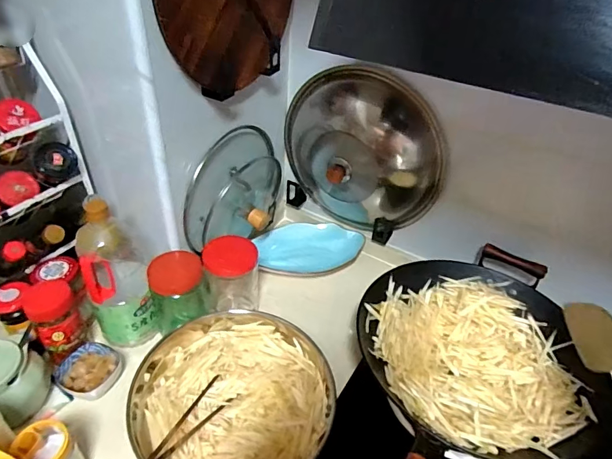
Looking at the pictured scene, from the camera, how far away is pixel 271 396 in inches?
26.25

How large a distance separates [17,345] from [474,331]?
739 millimetres

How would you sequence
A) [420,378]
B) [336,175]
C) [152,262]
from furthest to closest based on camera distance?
[336,175] > [152,262] > [420,378]

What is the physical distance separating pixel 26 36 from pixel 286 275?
673 mm

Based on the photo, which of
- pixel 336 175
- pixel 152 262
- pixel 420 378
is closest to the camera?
pixel 420 378

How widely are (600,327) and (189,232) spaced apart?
666mm

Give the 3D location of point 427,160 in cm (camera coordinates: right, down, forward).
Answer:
(23.5, -13.5, 84.2)

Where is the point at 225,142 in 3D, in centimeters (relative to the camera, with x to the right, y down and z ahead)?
(-15.1, -16.3, 78.9)

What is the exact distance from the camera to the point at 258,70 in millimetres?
768

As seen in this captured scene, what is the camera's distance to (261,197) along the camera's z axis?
94.7 centimetres

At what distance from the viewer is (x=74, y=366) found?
27.68 inches

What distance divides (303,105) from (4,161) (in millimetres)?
568

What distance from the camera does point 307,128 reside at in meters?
0.92

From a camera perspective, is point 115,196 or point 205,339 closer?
point 205,339

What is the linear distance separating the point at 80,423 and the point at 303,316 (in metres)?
0.46

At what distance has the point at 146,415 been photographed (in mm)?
640

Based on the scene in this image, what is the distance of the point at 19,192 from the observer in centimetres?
70.9

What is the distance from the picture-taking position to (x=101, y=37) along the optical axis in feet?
2.38

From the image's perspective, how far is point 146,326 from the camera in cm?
76.4

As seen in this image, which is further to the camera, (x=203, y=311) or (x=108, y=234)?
(x=203, y=311)

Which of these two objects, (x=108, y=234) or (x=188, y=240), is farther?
(x=188, y=240)

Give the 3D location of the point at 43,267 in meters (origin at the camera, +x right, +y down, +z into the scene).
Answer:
(-0.470, 0.068, 0.739)

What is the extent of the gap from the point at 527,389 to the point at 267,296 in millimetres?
524
